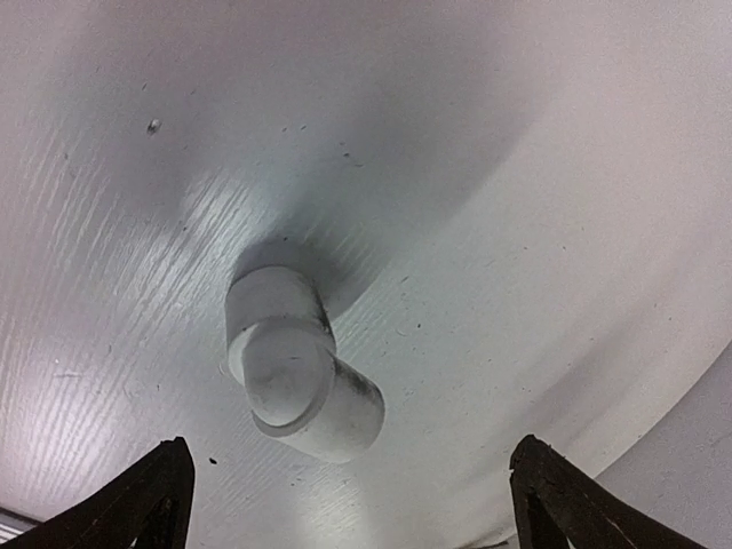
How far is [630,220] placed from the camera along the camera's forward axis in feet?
0.605

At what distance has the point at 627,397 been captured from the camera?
0.343 metres

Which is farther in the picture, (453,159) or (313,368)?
(453,159)

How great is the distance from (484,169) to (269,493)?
234mm

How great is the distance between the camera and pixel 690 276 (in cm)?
25.2

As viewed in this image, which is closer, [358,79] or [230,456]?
[358,79]

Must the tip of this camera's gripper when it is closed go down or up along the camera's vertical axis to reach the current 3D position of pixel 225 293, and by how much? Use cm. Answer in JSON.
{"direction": "up", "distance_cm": 4.2}

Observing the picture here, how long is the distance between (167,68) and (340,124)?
0.056m

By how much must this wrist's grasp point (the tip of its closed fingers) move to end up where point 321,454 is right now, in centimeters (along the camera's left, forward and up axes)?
(1.1, 2.1, -0.8)

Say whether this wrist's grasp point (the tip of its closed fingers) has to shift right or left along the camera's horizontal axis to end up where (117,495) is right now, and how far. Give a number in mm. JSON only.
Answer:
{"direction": "left", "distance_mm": 50}

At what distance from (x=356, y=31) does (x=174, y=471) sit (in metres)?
0.133

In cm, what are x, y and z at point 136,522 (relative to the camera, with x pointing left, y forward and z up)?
(4.8, 6.3, -5.6)

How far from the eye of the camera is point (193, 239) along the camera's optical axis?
0.407ft

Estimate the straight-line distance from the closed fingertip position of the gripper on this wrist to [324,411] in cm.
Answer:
1.8

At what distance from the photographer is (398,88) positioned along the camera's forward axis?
4.57 inches

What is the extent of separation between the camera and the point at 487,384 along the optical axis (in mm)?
222

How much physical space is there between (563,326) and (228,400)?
0.640 feet

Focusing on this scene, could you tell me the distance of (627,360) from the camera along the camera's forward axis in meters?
0.286

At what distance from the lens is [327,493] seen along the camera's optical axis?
24.7 centimetres

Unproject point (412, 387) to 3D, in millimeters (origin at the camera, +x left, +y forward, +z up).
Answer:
(-30, 200, -64)

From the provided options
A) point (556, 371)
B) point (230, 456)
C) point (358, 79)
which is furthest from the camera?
point (556, 371)

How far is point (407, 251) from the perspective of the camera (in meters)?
0.151

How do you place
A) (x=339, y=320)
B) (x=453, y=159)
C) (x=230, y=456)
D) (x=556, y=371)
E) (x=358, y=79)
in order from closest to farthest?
1. (x=358, y=79)
2. (x=453, y=159)
3. (x=339, y=320)
4. (x=230, y=456)
5. (x=556, y=371)

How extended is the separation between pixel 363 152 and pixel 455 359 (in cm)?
12.4

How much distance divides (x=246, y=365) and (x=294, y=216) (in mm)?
52

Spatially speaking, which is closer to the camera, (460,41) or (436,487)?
(460,41)

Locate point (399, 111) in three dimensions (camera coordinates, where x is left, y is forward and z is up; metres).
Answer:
(-0.014, 0.121, 0.051)
